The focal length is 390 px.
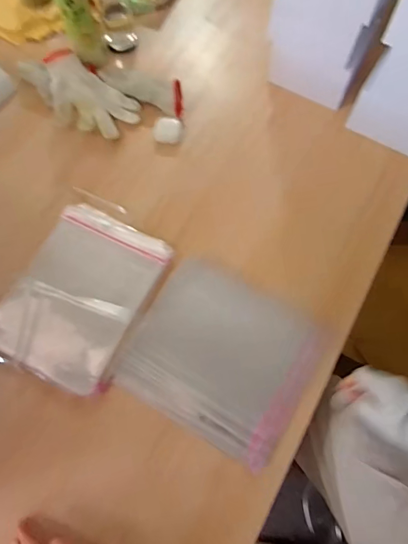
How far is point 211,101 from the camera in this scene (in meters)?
0.744

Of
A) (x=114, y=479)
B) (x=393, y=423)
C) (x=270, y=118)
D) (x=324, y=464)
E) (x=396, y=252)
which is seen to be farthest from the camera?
(x=396, y=252)

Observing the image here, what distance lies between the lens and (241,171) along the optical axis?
2.267ft

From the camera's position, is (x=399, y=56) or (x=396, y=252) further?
(x=396, y=252)

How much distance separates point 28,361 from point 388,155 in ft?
2.248

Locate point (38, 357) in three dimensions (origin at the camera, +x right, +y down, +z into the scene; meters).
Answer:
(-0.239, 0.123, 0.562)

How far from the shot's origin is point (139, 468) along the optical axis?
0.534 meters

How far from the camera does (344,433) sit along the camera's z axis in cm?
57.1

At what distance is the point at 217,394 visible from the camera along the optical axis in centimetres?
57.0

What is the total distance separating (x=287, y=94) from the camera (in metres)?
0.728

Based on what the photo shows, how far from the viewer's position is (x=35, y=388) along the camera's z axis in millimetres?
550

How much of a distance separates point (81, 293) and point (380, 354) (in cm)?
89.0

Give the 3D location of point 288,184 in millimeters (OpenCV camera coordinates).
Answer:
(146, -151, 671)

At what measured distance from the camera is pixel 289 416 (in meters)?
0.550

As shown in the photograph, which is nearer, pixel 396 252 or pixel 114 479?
pixel 114 479

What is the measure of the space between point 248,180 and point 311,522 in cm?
108.7

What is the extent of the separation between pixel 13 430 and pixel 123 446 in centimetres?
15.2

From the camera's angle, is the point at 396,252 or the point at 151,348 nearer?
the point at 151,348

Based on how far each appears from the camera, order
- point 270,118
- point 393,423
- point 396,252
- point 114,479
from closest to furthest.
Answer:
point 393,423, point 114,479, point 270,118, point 396,252

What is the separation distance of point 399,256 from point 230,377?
78.5 centimetres

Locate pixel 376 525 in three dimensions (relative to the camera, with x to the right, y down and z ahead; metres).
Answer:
(0.228, 0.336, 0.515)

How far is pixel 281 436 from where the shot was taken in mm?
542

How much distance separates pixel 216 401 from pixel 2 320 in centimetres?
33.4
